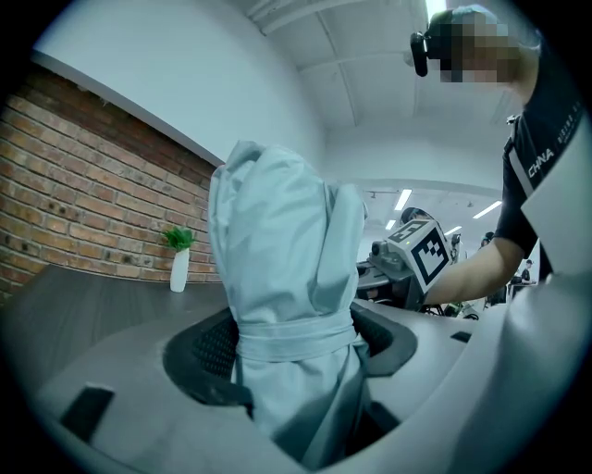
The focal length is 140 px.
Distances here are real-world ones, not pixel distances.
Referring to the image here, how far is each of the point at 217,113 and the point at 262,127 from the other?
0.35m

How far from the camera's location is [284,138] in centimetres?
104.2

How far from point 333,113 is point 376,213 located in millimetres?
3459

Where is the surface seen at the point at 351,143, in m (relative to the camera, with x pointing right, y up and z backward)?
(0.836, 1.346, -1.763)

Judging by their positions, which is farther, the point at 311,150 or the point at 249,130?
the point at 311,150

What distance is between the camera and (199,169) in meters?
0.63

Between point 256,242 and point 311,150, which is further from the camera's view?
point 311,150

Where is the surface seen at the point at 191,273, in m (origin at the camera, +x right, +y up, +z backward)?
(-0.571, -0.217, -0.657)

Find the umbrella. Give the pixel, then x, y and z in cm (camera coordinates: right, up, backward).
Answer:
(287, 305), at (-0.4, -3.4, -6.3)

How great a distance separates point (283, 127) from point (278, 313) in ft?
4.41

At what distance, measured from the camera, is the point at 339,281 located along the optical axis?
6.5 cm

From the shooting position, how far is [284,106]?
0.97 metres

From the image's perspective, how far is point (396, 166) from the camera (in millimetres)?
1411

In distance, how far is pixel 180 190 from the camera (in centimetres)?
56.8

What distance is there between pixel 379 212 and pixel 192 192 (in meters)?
4.83

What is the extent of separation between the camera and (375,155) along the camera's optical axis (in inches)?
61.62

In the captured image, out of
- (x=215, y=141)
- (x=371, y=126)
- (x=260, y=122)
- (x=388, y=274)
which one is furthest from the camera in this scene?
(x=371, y=126)

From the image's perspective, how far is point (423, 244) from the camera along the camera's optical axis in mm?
125
